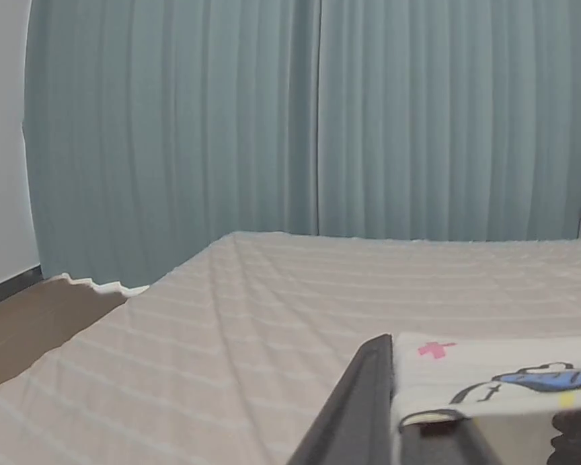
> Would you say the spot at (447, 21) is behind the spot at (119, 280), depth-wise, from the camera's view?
no
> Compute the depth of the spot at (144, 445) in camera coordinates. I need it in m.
0.47 m, roughly.
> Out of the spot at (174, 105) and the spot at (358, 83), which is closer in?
The spot at (358, 83) is closest.
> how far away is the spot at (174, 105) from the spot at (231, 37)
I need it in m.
Just about 0.40 m.
